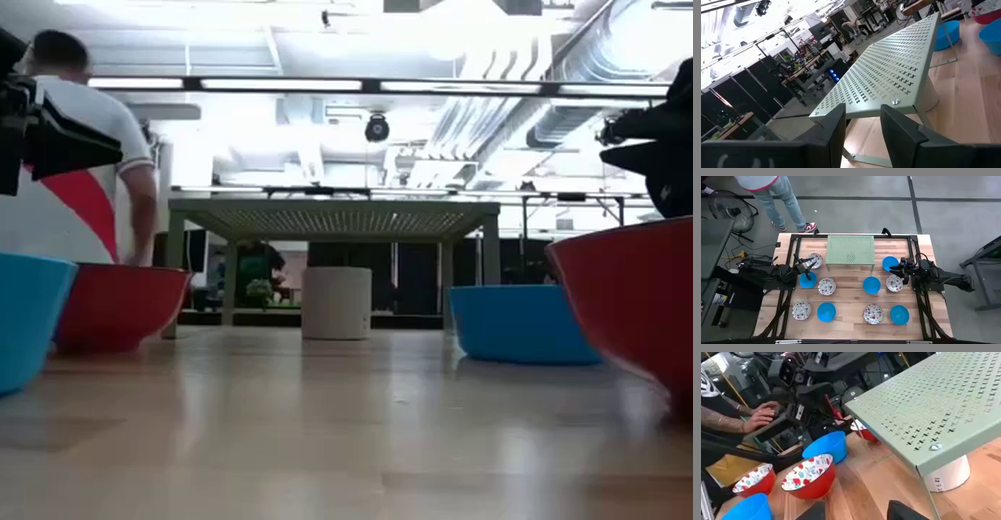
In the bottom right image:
* **the white cylindrical post seen at 948,473 side relative to gripper (left/right):** right
* **forward reach from fingertips to the white cylindrical post seen at 948,473:** 223 millimeters
